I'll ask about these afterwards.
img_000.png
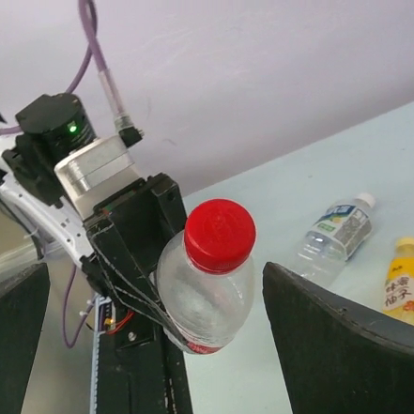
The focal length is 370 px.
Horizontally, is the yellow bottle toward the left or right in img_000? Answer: right
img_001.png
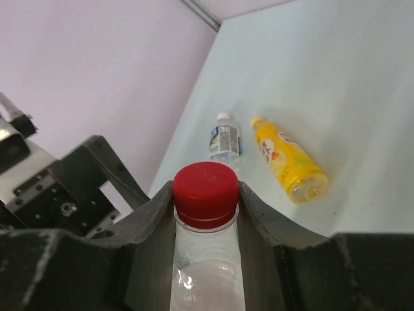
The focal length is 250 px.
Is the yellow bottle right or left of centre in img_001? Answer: right
